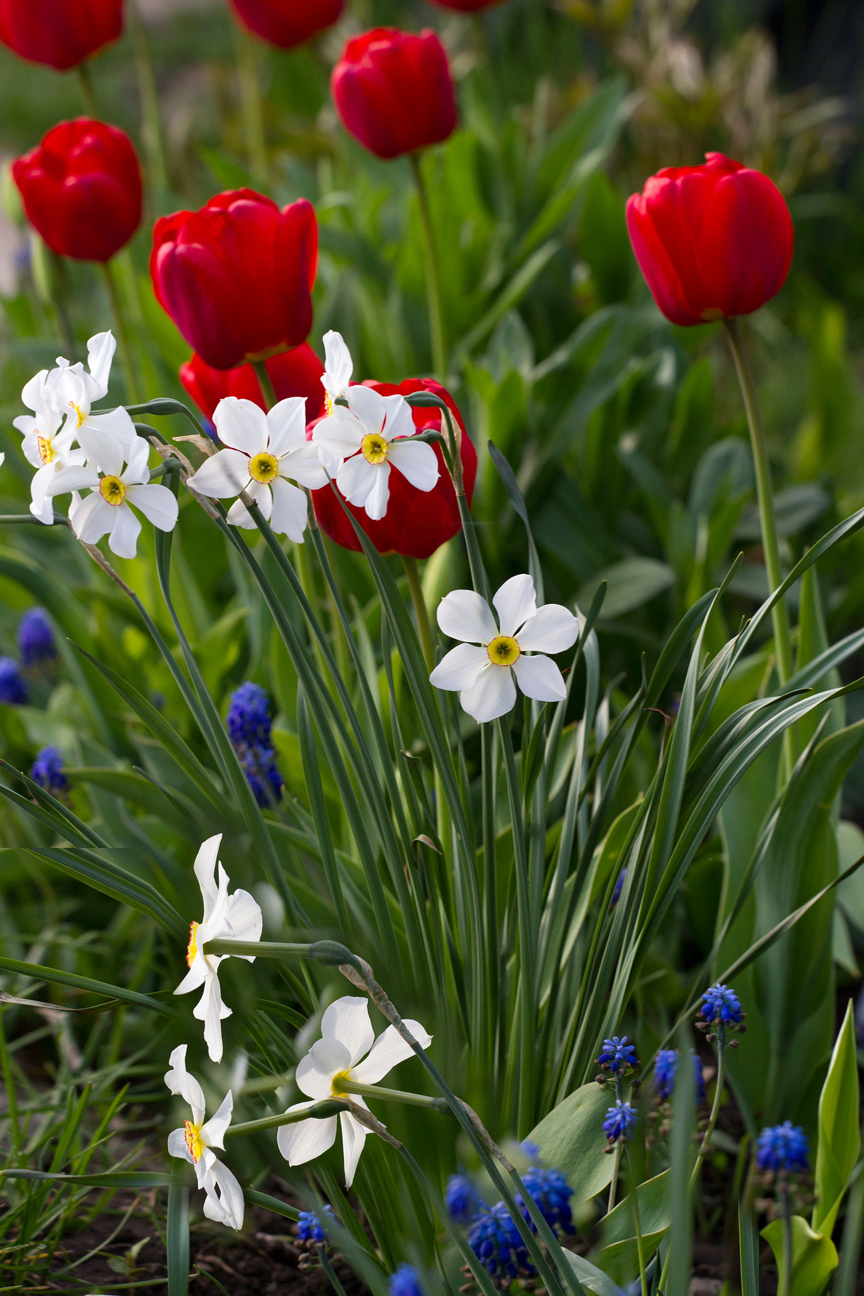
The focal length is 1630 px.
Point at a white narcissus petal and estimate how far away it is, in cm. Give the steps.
Pixel: (389, 1053)
Edge pixels: (351, 1079), (423, 1028)
Apparent size = sqrt((423 - 351)^2 + (1079 - 1028)^2) = 88 px
Physical size: about 2.6 cm
Depth = focal length * physical size / apparent size = 1630 * 2.6 / 88 = 48.2 cm
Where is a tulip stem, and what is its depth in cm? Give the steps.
Pixel: (430, 275)
Edge pixels: (415, 153), (443, 381)
Apparent size = sqrt((443 - 415)^2 + (381 - 153)^2) = 230 px
Physical size: about 13.2 cm
Depth = focal length * physical size / apparent size = 1630 * 13.2 / 230 = 93.5 cm
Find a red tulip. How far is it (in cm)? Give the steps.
Pixel: (237, 275)
Edge pixels: (227, 368), (247, 189)
Apparent size = sqrt((247 - 227)^2 + (368 - 189)^2) = 180 px
Physical size: about 6.7 cm
Depth = focal length * physical size / apparent size = 1630 * 6.7 / 180 = 60.7 cm
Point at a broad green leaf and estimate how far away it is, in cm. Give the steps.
Pixel: (576, 1141)
Edge pixels: (574, 1091), (583, 1200)
Apparent size = sqrt((583 - 574)^2 + (1200 - 1091)^2) = 109 px
Physical size: about 3.7 cm
Depth = focal length * physical size / apparent size = 1630 * 3.7 / 109 = 55.3 cm
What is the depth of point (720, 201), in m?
0.593
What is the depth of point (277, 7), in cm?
110.7
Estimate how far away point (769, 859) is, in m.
0.653
